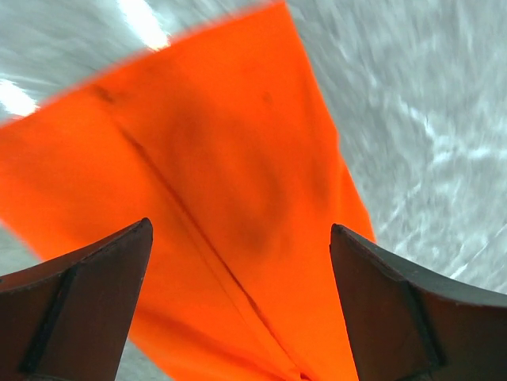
measured fingertip distance to the orange fabric at (x=207, y=136) ... 3.1 inches
